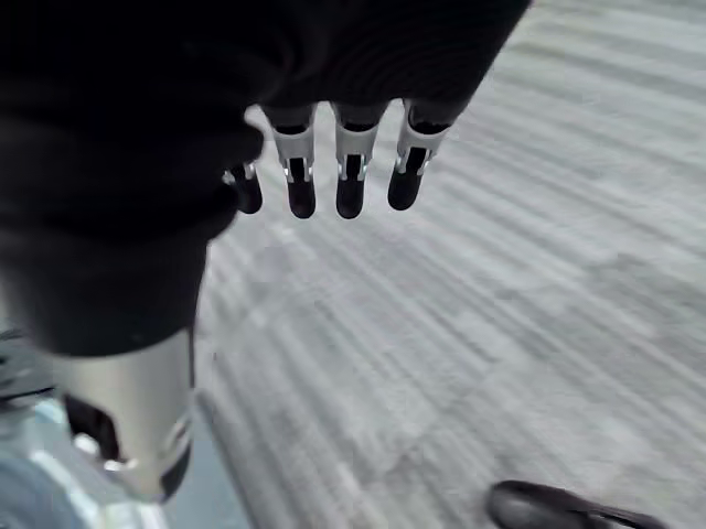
**Depth of the point at (104, 180) from the viewer? [centimeters] Just the number.**
4.9

**how far between the point at (362, 17) and the point at (149, 362)
[centimeters] Just the number.**
7.4

**Camera-to-point at (141, 451) range? [centimeters] Just the number.**
7.9

